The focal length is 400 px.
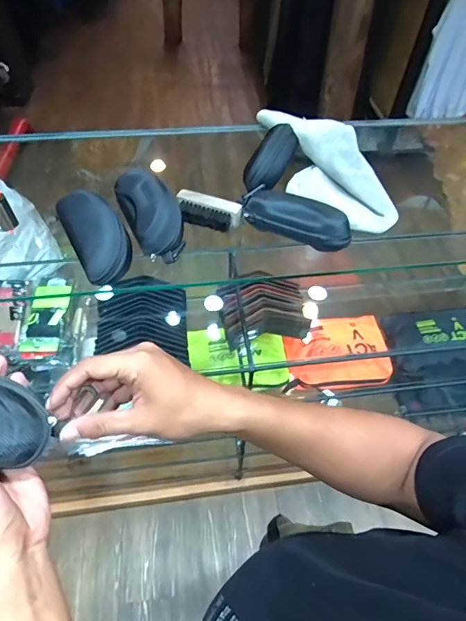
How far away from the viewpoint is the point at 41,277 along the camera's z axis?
39.59 inches

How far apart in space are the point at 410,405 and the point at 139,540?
40.99 inches

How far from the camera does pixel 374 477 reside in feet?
1.305

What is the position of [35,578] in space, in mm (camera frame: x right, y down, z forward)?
(-146, 197, 292)

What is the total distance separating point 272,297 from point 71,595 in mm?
1154

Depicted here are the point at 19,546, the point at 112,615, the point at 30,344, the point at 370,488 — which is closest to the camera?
the point at 19,546

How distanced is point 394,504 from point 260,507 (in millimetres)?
1114

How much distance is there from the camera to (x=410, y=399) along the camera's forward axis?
1.394 metres

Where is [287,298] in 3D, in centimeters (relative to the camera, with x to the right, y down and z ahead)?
(13.6, -3.0, 99.3)

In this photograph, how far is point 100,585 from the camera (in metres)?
1.275

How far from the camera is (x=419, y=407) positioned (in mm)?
1378

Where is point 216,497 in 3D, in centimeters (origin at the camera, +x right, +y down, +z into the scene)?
(-6.1, 67.1, 142.7)

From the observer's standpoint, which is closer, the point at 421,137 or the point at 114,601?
the point at 114,601

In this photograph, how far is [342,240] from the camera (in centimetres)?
53.6

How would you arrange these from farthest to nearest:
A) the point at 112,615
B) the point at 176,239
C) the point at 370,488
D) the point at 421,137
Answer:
the point at 421,137, the point at 112,615, the point at 176,239, the point at 370,488

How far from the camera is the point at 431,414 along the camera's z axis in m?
1.340

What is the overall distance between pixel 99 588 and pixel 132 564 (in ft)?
0.377

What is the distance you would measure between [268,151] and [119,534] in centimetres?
134.0

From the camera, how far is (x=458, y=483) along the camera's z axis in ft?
1.083

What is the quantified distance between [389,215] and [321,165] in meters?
0.144

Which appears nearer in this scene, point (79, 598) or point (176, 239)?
point (176, 239)

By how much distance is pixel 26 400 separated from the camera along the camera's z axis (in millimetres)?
316

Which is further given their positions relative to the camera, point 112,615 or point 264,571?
point 112,615
